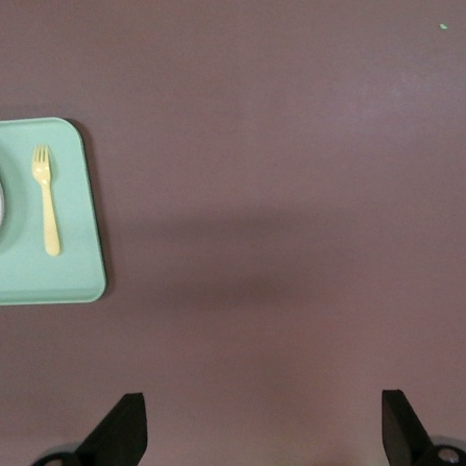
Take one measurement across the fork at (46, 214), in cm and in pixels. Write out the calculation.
Real size ≈ 15.7 cm
Endpoints: (38, 145), (51, 256)
Size in the image = sqrt((51 - 38)^2 + (256 - 145)^2) = 112 px
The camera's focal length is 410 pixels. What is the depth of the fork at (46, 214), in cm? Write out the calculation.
Distance = focal length * real size / size in the image = 410 * 15.7 / 112 = 57.5 cm
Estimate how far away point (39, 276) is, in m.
0.602
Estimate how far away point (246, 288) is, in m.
0.579
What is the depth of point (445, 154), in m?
0.511
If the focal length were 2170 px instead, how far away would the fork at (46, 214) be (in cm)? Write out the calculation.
Distance = focal length * real size / size in the image = 2170 * 15.7 / 112 = 304.2 cm
